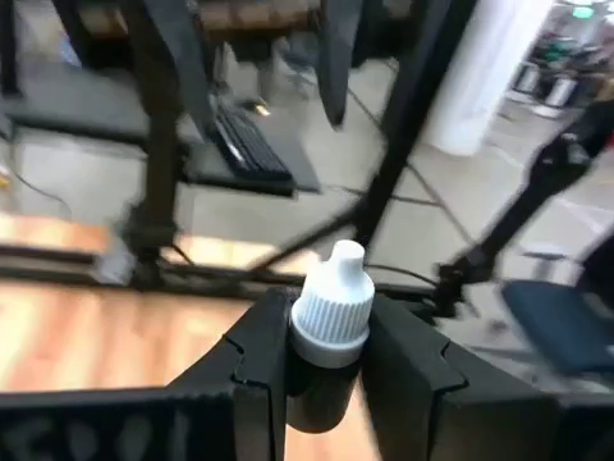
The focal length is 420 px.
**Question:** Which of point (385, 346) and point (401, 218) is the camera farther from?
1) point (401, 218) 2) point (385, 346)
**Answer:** 1) point (401, 218)

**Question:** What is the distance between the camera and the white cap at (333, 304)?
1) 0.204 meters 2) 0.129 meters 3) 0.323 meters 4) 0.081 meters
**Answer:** 4) 0.081 meters

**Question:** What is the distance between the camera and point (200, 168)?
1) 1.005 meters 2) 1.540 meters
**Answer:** 1) 1.005 meters

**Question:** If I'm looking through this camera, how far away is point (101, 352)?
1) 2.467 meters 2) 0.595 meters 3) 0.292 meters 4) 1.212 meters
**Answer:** 2) 0.595 meters

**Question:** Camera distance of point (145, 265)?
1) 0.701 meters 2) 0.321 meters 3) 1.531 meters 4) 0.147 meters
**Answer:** 1) 0.701 meters

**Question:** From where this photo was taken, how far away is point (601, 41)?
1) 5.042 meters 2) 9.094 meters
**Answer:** 1) 5.042 meters

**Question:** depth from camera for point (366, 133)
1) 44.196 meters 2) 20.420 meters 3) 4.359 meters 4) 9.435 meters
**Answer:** 3) 4.359 meters

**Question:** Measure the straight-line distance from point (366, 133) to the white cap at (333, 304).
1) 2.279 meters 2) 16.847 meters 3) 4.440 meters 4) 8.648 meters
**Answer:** 3) 4.440 meters

